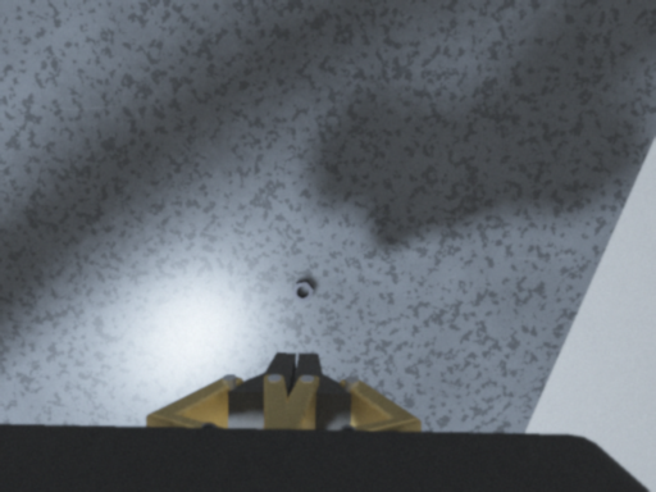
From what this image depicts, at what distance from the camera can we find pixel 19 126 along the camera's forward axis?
0.227 meters

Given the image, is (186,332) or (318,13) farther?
(186,332)

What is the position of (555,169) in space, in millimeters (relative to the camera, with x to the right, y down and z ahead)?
(148, -50, 228)

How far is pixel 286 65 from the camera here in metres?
0.221

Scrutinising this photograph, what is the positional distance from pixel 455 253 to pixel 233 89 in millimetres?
180

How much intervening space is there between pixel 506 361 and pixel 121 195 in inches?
11.29

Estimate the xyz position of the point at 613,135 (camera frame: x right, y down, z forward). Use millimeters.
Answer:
(183, -71, 225)

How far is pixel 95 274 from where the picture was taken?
24.0 centimetres

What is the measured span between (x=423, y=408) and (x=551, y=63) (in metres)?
0.243

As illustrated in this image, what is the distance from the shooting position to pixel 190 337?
0.246 meters

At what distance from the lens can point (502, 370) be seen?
247 millimetres

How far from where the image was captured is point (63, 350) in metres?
0.247

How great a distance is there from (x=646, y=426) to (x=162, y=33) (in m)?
1.330

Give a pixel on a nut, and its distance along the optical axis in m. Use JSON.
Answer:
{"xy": [300, 296], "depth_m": 0.237}

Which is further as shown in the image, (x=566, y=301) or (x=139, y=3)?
(x=566, y=301)

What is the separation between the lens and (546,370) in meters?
0.247

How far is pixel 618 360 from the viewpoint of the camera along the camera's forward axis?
904 millimetres
